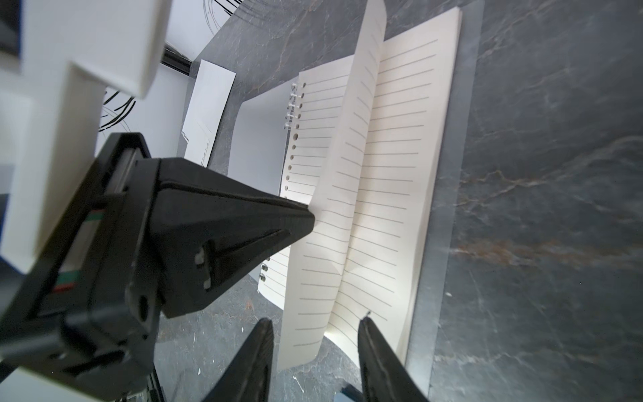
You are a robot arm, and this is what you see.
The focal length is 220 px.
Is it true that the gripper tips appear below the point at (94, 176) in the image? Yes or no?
yes
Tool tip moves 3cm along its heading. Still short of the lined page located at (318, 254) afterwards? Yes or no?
yes
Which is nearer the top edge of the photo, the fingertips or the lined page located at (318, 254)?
the lined page located at (318, 254)
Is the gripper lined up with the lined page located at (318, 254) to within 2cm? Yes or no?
yes
